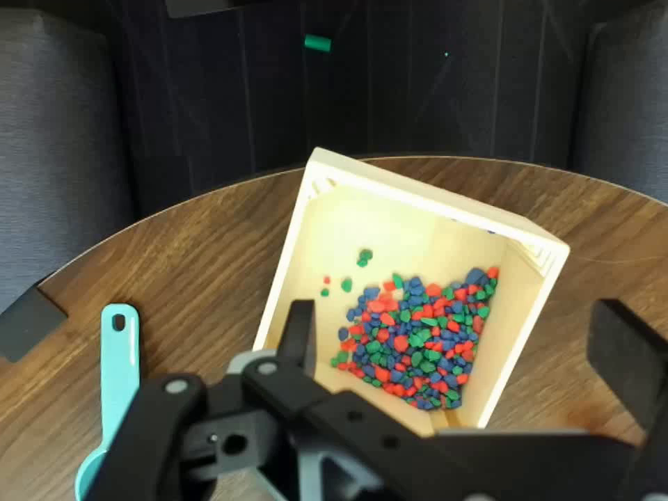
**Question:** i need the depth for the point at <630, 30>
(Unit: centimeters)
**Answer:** 92.1 cm

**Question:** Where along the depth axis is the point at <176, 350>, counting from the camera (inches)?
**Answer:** 13.3 in

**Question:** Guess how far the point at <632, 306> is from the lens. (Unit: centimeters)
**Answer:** 31.3 cm

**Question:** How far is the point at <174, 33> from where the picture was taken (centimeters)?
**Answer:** 112.0 cm

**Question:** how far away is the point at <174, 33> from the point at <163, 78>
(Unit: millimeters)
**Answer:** 99 mm

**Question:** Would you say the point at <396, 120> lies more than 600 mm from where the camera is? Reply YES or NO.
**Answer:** YES

